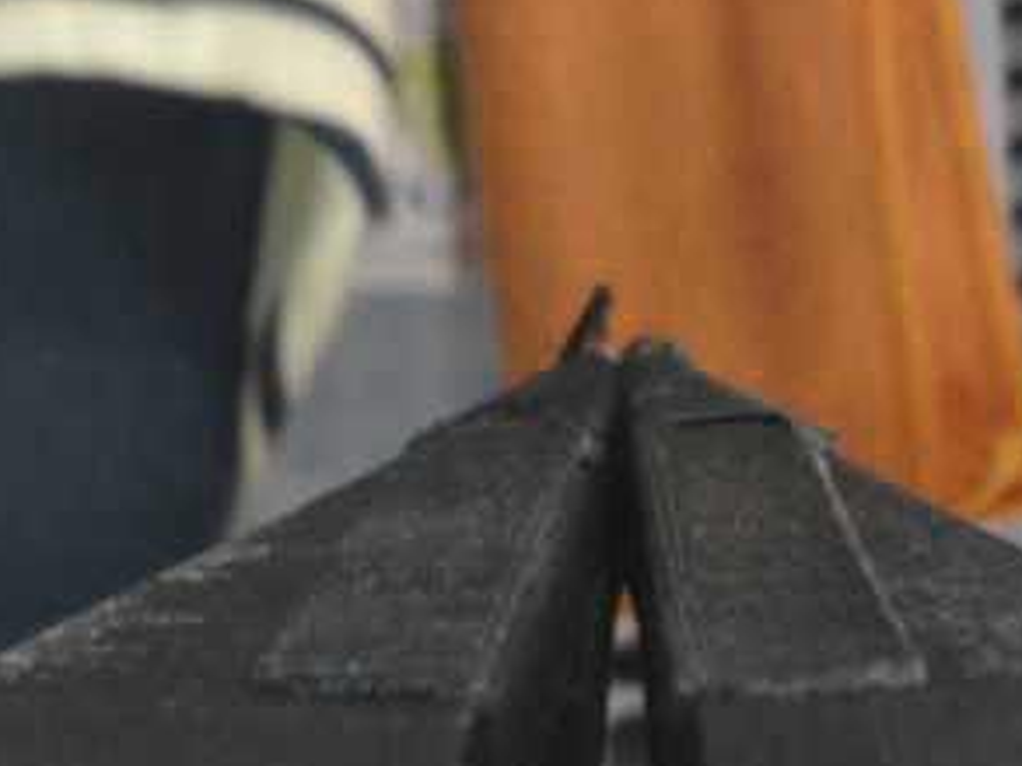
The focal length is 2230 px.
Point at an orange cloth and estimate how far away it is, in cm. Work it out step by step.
Position in the image: (708, 1)
Opposite edges: (459, 153), (971, 55)
Apparent size = √((971 - 459)² + (153 - 55)²) = 521 px
Physical size ≈ 8.7 cm
Depth = focal length · physical size / apparent size = 2230 · 8.7 / 521 = 37.2 cm
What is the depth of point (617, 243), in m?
0.35
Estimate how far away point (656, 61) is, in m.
0.36
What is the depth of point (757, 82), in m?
0.35
